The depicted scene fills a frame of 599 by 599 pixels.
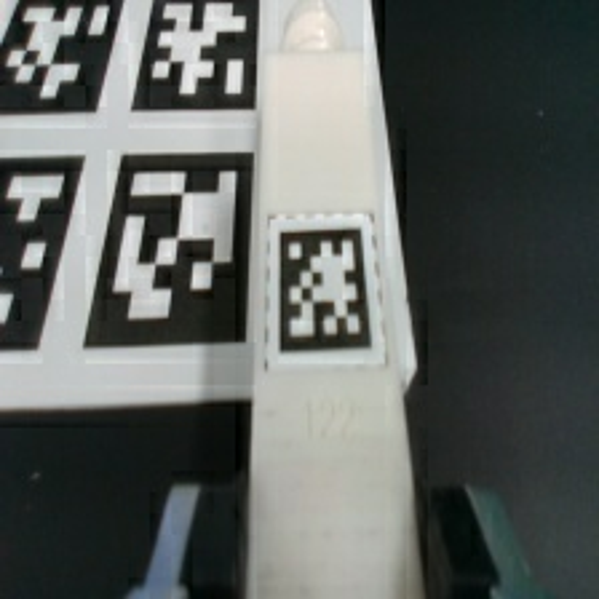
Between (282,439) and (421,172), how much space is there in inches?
3.92

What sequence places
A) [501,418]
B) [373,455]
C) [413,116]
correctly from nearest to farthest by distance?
[373,455] → [501,418] → [413,116]

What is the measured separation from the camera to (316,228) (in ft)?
0.290

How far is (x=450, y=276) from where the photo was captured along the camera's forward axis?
0.442ft

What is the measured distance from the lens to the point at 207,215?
144 millimetres

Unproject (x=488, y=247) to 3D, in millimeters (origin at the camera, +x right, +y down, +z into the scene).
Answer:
(60, -9, 139)

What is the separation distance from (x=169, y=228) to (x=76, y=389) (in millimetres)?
40

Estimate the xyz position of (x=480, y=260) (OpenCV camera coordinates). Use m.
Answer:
(0.057, -0.006, 0.137)

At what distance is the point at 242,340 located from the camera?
125mm

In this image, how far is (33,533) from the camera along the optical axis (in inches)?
4.15

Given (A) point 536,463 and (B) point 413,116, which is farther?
(B) point 413,116

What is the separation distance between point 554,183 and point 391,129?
5.8cm

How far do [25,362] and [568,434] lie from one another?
15.3 cm

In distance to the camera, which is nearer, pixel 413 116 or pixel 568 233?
pixel 568 233

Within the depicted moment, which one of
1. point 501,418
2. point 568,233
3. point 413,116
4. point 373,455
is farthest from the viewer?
point 413,116

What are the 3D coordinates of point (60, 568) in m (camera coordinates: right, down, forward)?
(-0.059, 0.037, 0.102)

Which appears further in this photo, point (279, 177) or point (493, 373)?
point (493, 373)

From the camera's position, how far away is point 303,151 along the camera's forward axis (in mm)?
98

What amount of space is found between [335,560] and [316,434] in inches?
0.67

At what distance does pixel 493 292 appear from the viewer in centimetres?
13.2

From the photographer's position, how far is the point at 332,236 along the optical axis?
0.287 feet

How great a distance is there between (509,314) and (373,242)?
0.065m

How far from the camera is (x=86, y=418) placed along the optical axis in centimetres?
11.7
